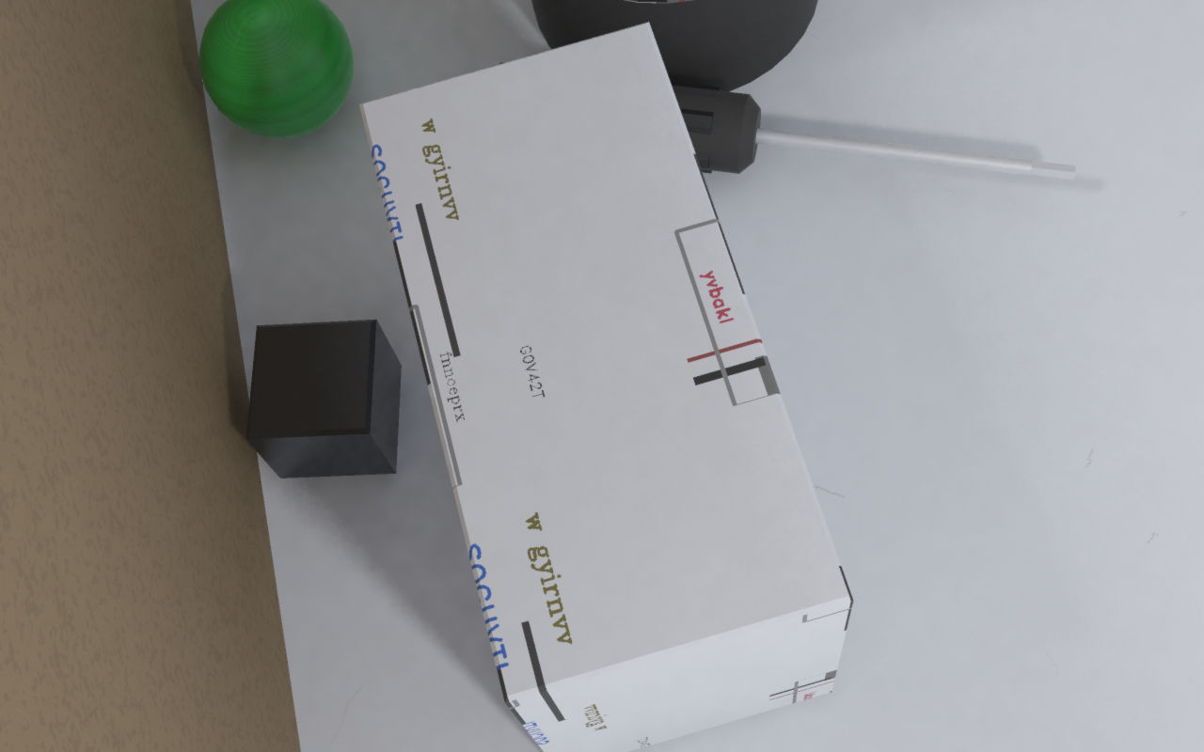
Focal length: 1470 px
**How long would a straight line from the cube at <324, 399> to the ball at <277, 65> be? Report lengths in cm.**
8.6 centimetres

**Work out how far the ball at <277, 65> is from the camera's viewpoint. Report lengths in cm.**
34.8 centimetres

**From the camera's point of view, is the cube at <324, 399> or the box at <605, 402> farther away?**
The cube

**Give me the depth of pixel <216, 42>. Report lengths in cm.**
35.1 centimetres

